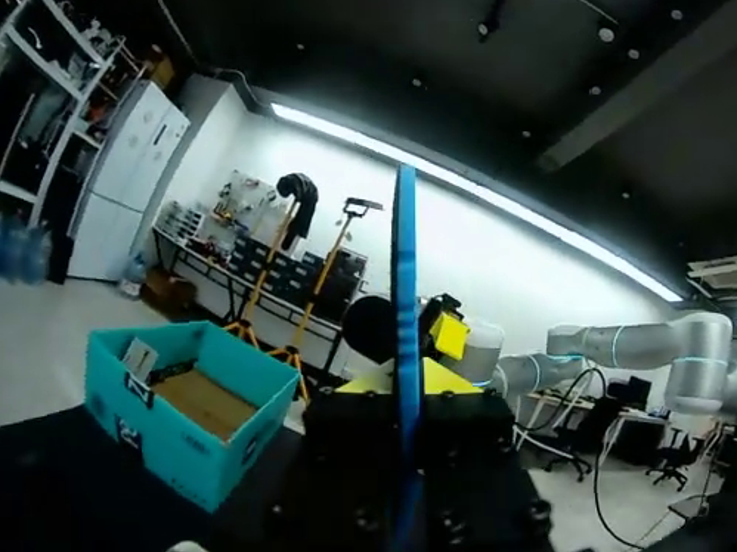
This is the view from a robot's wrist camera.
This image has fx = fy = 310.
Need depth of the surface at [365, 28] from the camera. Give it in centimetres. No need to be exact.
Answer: 233 cm
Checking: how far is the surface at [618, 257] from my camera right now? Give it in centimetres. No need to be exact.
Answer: 280 cm
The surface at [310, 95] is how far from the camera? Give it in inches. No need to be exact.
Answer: 122 in
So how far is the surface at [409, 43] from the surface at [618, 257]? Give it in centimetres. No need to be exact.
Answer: 334 cm
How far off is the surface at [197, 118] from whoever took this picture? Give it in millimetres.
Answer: 2782 mm
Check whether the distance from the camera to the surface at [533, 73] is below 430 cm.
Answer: yes
